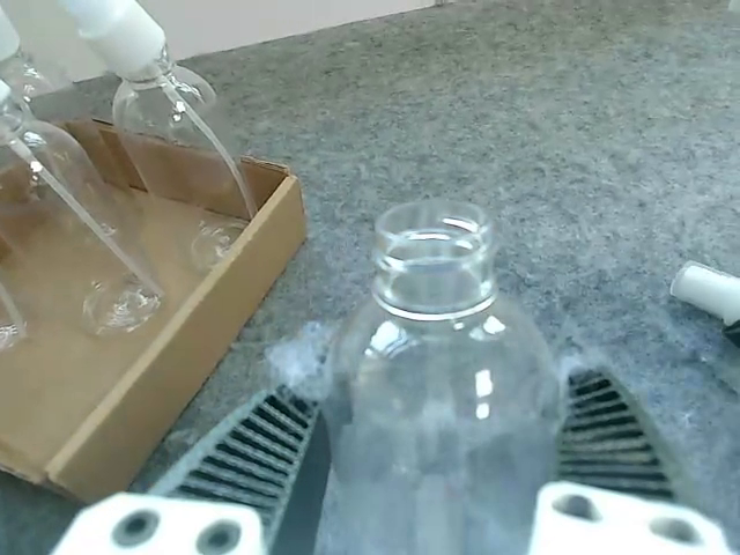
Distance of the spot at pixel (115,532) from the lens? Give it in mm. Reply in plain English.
The camera is separated from the spot at pixel (115,532) by 74 mm.

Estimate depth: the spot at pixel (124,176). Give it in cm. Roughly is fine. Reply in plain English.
The camera sees the spot at pixel (124,176) at a depth of 30 cm.

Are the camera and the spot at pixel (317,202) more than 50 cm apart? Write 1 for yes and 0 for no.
0

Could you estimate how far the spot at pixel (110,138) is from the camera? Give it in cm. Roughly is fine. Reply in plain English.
The distance from the camera to the spot at pixel (110,138) is 29 cm.

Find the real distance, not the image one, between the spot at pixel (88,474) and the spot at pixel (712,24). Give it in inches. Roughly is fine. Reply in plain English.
The vector from the spot at pixel (88,474) to the spot at pixel (712,24) has a length of 19 in.

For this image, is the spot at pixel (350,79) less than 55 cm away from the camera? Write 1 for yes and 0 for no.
1

